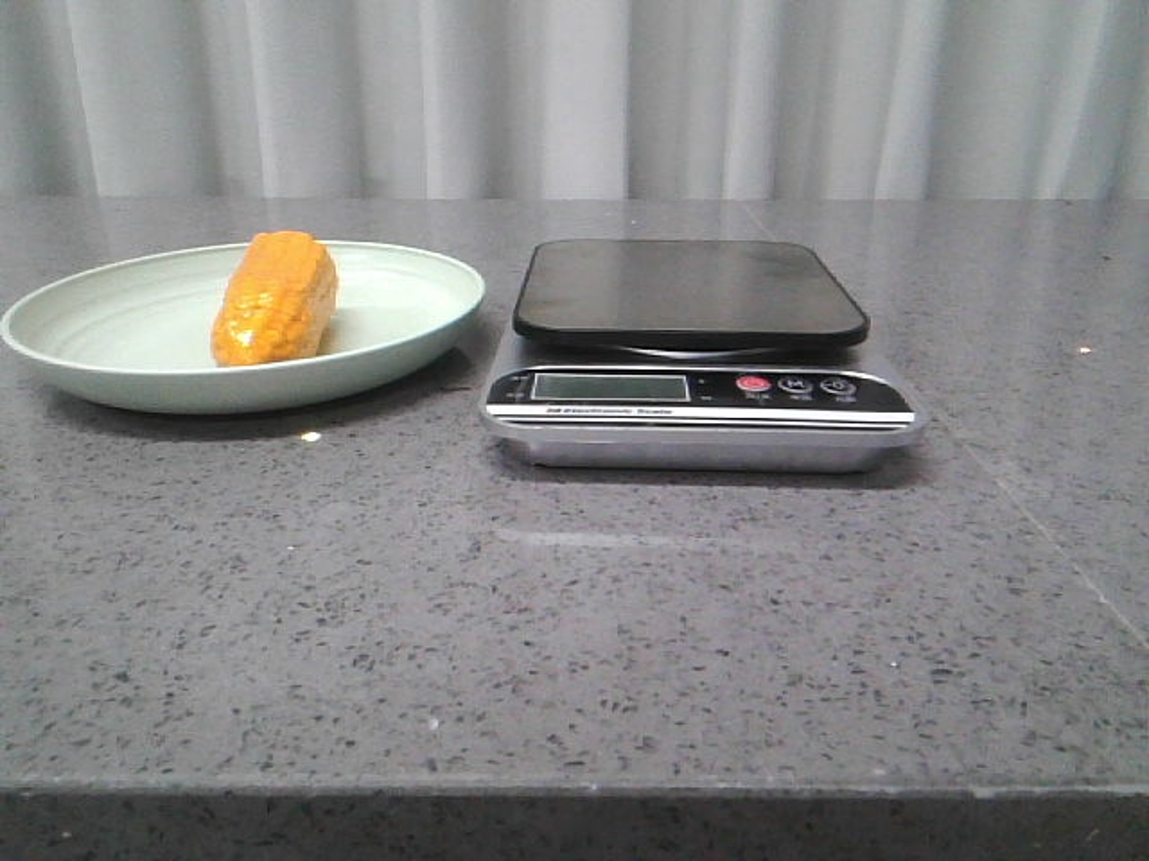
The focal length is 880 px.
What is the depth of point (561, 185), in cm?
77.2
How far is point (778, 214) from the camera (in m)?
0.815
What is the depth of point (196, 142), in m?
0.793
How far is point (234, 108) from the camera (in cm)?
81.7
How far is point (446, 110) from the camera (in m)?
0.736
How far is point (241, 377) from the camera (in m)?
0.306
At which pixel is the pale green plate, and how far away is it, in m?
(137, 330), 0.425 m
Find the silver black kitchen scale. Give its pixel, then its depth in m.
(690, 356), 0.331 m
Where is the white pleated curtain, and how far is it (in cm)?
(101, 99), 73.6 cm
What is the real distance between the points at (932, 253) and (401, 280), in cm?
59.1
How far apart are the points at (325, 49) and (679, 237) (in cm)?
35.5
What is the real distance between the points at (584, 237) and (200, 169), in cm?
35.5
